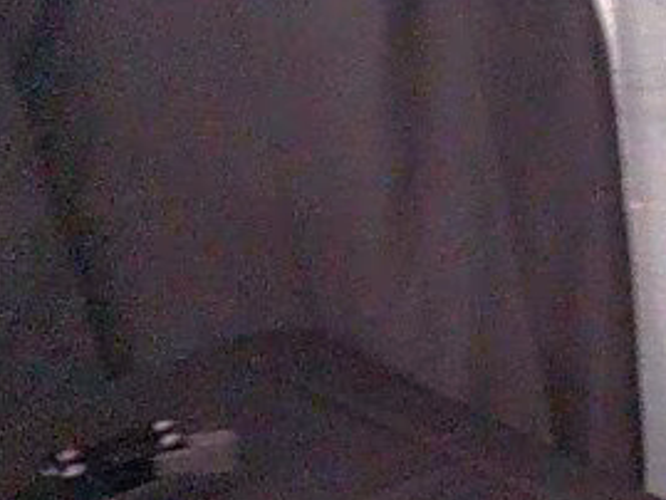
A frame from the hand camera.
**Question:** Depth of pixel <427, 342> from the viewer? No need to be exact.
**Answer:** Maybe 37 in.

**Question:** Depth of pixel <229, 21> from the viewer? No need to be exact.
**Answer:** Maybe 33 in.

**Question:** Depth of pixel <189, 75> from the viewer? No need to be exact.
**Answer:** Maybe 33 in.

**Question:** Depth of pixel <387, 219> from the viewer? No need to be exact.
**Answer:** Maybe 36 in.

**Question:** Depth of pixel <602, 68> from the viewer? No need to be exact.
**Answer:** Maybe 34 in.

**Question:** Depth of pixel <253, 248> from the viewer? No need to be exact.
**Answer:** Maybe 35 in.

